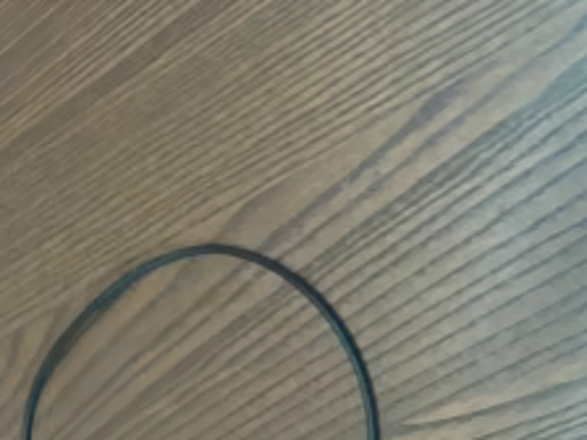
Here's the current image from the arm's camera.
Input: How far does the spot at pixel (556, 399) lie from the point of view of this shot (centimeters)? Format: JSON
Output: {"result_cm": 32.9}
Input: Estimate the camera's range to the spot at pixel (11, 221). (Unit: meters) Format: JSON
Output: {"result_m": 0.466}
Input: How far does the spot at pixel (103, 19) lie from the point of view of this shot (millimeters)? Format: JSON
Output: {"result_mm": 433}
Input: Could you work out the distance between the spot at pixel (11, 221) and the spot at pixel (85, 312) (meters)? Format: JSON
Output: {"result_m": 0.066}
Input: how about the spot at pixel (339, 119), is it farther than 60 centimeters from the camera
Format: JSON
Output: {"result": false}
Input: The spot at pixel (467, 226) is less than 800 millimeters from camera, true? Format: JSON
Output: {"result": true}
